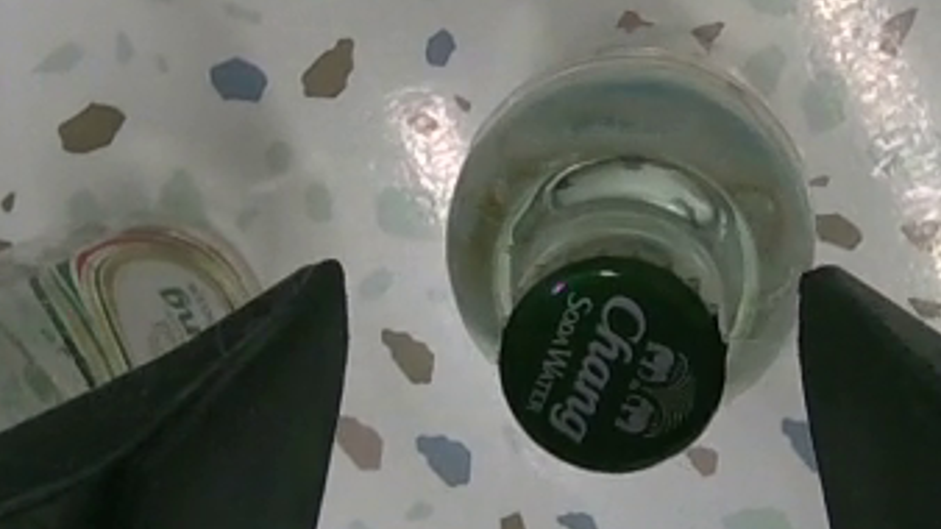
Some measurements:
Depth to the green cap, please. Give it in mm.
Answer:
126 mm
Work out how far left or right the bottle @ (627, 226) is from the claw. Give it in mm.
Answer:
right by 8 mm
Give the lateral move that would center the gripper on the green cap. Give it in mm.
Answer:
right by 6 mm
